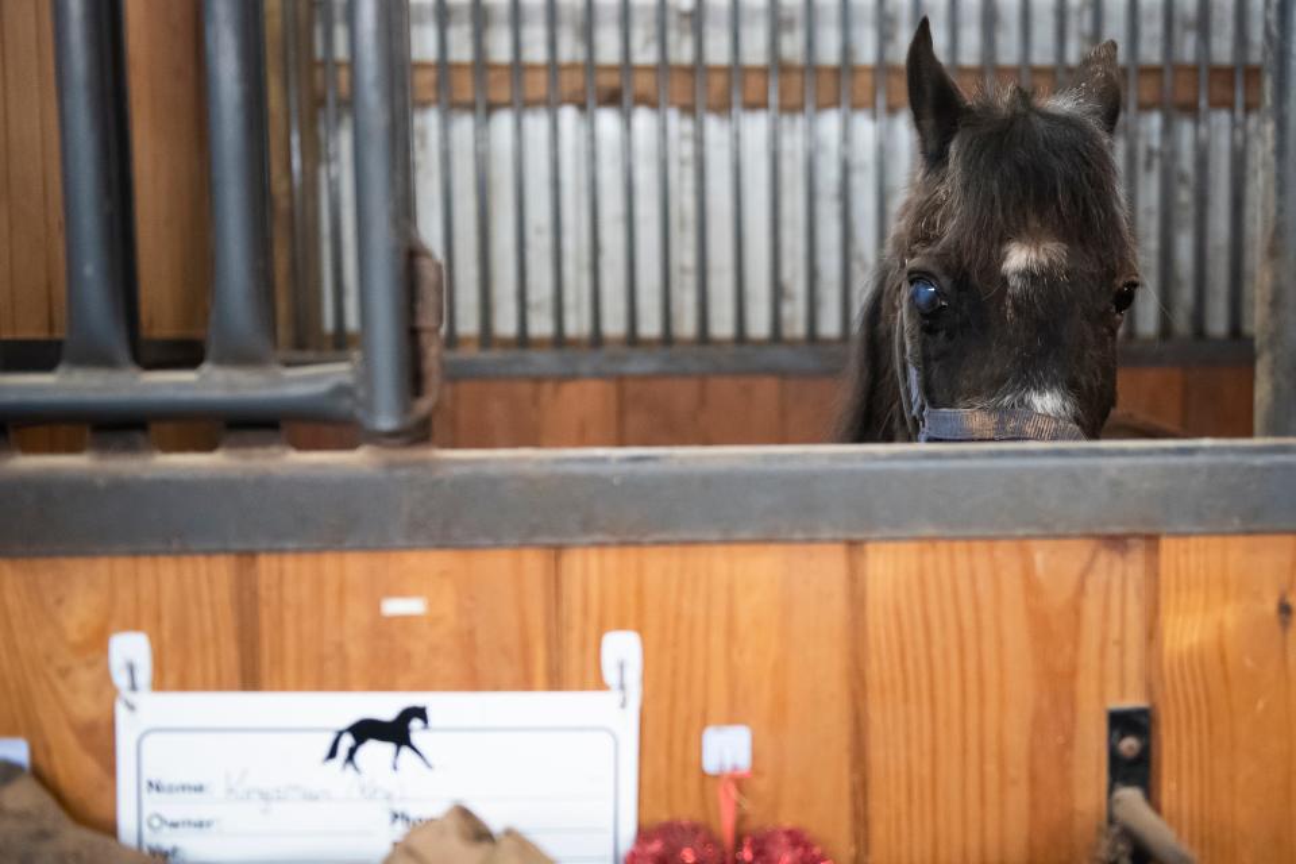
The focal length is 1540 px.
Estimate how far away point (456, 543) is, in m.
1.065
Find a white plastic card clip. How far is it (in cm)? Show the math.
Location: (624, 664)
Edge pixels: (617, 631), (629, 704)
Apparent size = √((629 - 617)² + (704 - 631)²) = 74 px
Actual size ≈ 5.2 cm
Depth = focal length · actual size / apparent size = 1540 · 5.2 / 74 = 108.2 cm
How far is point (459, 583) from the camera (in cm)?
107.1
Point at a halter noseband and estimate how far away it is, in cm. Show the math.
Location: (971, 416)
Edge pixels: (901, 389), (1082, 440)
Apparent size = √((1082 - 901)² + (440 - 389)²) = 188 px
Actual size ≈ 19.1 cm
Depth = focal length · actual size / apparent size = 1540 · 19.1 / 188 = 156.5 cm
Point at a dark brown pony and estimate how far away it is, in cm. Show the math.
Location: (999, 266)
Edge pixels: (959, 436), (1096, 47)
Apparent size = √((1096 - 959)² + (436 - 47)²) = 412 px
Actual size ≈ 44.1 cm
Depth = focal length · actual size / apparent size = 1540 · 44.1 / 412 = 164.8 cm
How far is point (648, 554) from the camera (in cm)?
107.1
